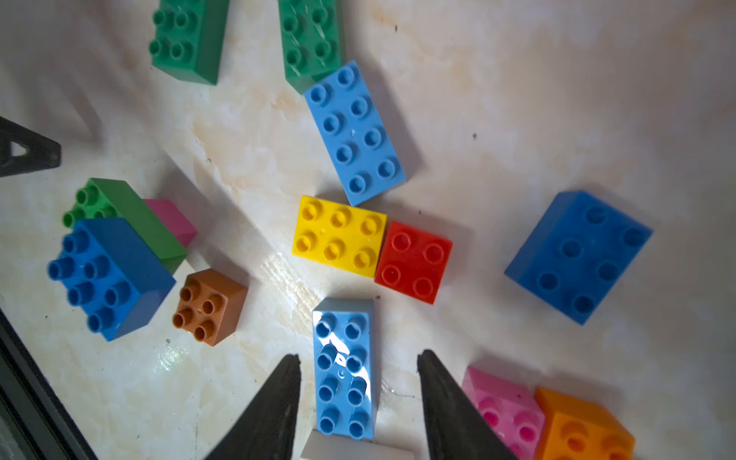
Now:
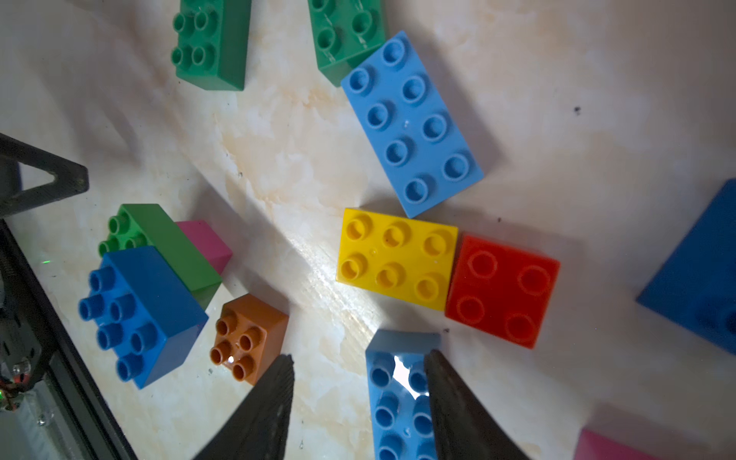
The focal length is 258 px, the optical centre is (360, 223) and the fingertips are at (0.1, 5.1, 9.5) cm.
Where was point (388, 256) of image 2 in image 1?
[334, 234]
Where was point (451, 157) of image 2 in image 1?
[383, 161]
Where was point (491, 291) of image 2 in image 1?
[405, 261]
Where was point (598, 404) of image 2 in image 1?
[478, 348]
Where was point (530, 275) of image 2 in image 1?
[431, 250]
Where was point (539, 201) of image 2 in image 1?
[445, 199]
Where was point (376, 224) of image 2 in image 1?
[326, 208]
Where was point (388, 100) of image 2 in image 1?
[340, 113]
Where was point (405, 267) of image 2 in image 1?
[346, 243]
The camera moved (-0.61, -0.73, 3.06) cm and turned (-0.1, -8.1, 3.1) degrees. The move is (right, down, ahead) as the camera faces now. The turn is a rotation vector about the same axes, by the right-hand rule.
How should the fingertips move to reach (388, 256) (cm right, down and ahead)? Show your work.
Same point in image 1: (334, 234)
Lens distortion: small
Corrected for the turn = (334, 234) rotated by (0.1, 8.1, -3.1) degrees = (371, 234)
Parallax in y = 234 - 256 = -22 px
Pixels from centre = 234 - 223 = 11 px
Depth = (focal length * move down - pixels from centre * move ahead) / parallax = (258 * (-0.73) - 11 * 3.06) / (-22) = (-188.34 - 33.66) / (-22) = -222 / (-22) = 10.1 cm
Right of the camera = (x - centre x) * depth / focal length = (388 - 360) * 10.1 / 258 = 1.1 cm
Down from the camera = (y - centre y) * depth / focal length = (256 - 223) * 10.1 / 258 = 1.3 cm
Offset = (right, down, depth) - fingertips = (1.1, 1.3, 10.1) - (0.1, 5.1, 9.5) = (1.0, -3.8, 0.6) cm
Between the fingers? no
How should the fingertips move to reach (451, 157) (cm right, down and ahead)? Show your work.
Same point in image 1: (383, 161)
Lens distortion: small
Corrected for the turn = (383, 161) rotated by (0.1, 8.1, -3.1) degrees = (417, 157)
Parallax in x = 417 - 451 = -34 px
Pixels from centre = 417 - 360 = 57 px
Depth = (focal length * move right - pixels from centre * move ahead) / parallax = (258 * (-0.61) - 57 * 3.06) / (-34) = (-157.38 - 174.42) / (-34) = -331.8 / (-34) = 9.8 cm
Right of the camera ~ 3.5 cm
Down from the camera ~ -2.3 cm
Offset = (right, down, depth) - fingertips = (3.5, -2.3, 9.8) - (0.1, 5.1, 9.5) = (3.4, -7.4, 0.3) cm
Between the fingers? no
